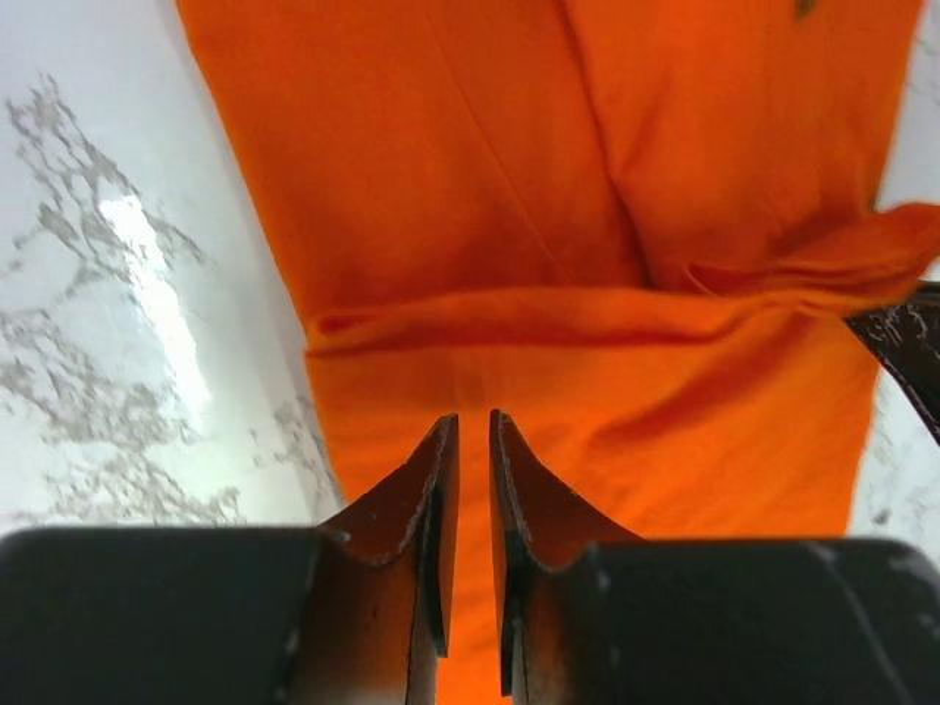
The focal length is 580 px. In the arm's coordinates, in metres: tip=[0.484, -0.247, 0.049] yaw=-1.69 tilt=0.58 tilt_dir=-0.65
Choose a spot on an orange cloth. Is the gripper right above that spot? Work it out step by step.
Orange cloth: at (582, 216)
Going straight down, the gripper lands at: (443, 383)
Offset right in the image ~ 0.047 m
Offset up in the image ~ 0.047 m
Image right, in the arm's axes = (cos(yaw), sin(yaw)) = (cos(-1.69), sin(-1.69)) = (-0.119, -0.993)
Image up, in the arm's axes = (-sin(yaw), cos(yaw)) = (0.993, -0.119)
Move = offset right * image right + offset up * image up = 0.047 * (-0.119, -0.993) + 0.047 * (0.993, -0.119) = (0.041, -0.052) m
Target = tip + move = (0.484, -0.247) + (0.041, -0.052) = (0.525, -0.299) m
Length of the move = sqrt(0.041**2 + (-0.052)**2) = 0.066 m
Lined up (within 0.02 m)? 0.066 >= 0.02, so no
